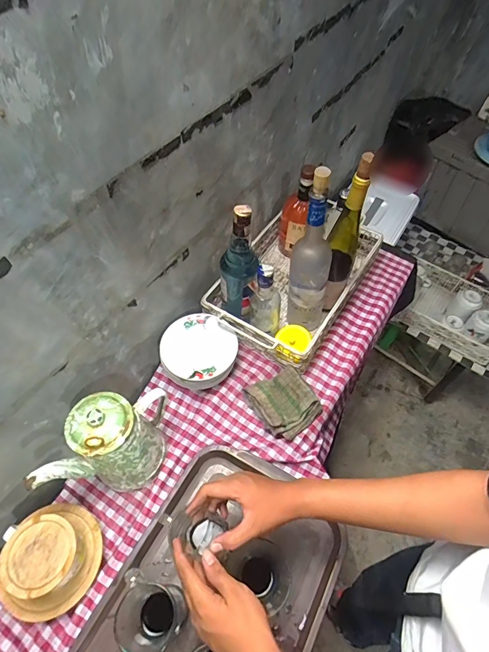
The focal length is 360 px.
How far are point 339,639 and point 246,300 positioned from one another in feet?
3.658

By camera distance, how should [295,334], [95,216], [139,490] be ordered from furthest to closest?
[295,334], [139,490], [95,216]

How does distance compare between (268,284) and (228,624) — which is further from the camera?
(268,284)

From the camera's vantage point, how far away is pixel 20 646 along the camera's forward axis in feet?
1.777

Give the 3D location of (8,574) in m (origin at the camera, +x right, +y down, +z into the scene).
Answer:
(-0.328, 0.347, 0.504)

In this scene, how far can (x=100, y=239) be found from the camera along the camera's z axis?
50.0cm

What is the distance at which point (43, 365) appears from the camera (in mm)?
515

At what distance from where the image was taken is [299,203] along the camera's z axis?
2.769 feet

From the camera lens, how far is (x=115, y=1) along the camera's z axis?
1.216 feet

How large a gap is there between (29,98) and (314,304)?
54.7 cm

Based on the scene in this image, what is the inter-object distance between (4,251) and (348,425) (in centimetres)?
138.0

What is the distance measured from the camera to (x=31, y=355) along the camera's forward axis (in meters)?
0.489

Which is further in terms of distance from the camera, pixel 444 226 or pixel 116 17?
pixel 444 226

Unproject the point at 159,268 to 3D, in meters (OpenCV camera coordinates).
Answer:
(-0.151, -0.102, 0.649)

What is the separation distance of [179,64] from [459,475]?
60.7 cm

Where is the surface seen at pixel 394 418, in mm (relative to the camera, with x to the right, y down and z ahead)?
(640, 396, 1525)

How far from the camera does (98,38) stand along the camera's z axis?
1.230ft

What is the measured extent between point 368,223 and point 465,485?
4.025ft

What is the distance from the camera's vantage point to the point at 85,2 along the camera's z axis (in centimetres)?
34.8

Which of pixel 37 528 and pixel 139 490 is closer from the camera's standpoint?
pixel 37 528

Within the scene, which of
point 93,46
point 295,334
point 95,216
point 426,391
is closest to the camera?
point 93,46

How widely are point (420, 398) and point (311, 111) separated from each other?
48.89 inches

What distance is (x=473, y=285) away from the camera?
4.347 ft
